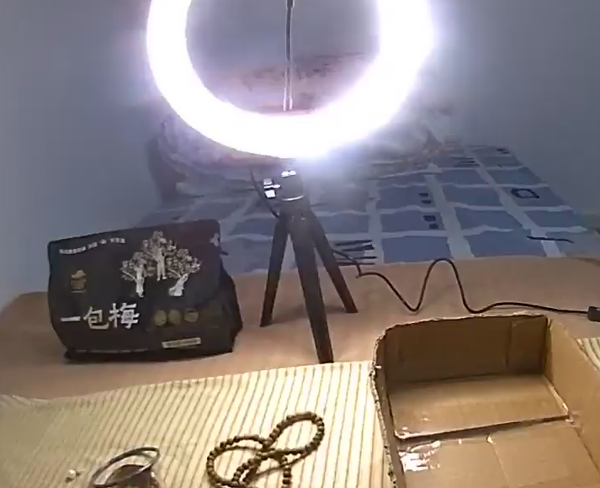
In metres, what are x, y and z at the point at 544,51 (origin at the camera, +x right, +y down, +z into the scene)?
(0.785, -0.697, 1.542)

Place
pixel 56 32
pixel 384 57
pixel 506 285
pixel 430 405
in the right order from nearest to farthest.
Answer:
pixel 430 405, pixel 384 57, pixel 506 285, pixel 56 32

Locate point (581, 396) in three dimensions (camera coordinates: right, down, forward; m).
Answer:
(0.229, 0.117, 0.365)

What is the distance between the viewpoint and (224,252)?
0.903m

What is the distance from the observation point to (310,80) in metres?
0.492

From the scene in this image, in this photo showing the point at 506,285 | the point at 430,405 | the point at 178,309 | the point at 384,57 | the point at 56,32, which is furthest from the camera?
the point at 56,32

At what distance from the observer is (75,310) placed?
586 mm

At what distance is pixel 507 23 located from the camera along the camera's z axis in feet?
5.044

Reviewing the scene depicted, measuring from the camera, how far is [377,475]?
0.359 metres

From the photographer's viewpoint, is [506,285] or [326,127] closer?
[326,127]

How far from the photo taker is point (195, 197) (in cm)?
135.7

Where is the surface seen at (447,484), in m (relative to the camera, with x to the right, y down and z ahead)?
(0.106, 0.172, 0.335)

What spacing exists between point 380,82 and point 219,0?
0.176 meters

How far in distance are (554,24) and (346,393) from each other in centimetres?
159.2

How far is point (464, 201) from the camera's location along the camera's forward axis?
1.063m

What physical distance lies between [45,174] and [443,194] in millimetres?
827

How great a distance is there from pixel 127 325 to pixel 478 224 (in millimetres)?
640

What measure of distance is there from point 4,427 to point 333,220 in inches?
27.53

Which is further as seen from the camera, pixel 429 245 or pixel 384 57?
pixel 429 245

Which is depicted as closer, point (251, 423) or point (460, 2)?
point (251, 423)

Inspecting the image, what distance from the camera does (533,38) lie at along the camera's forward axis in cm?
153.4

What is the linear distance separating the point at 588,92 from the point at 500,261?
1.235m

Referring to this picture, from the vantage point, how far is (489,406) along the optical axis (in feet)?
1.329
